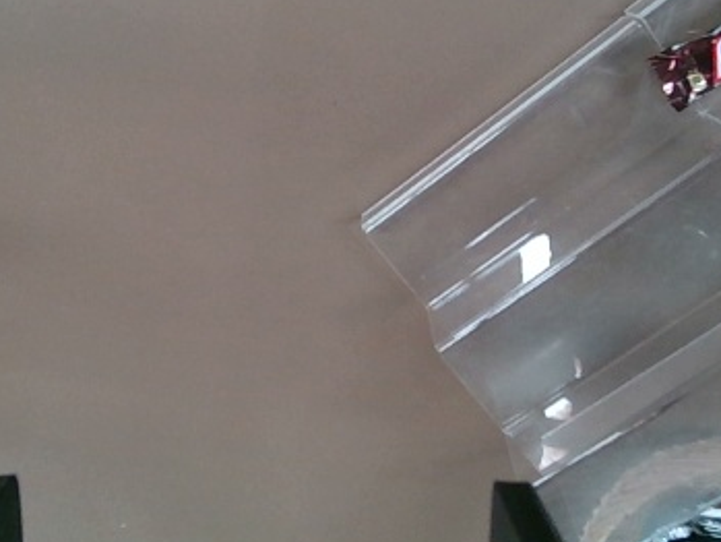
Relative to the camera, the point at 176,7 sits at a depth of 21.5 inches.
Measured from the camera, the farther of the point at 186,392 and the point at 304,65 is the point at 186,392.
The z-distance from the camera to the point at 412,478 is 27.0 inches.
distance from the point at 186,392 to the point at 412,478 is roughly 7.7 inches
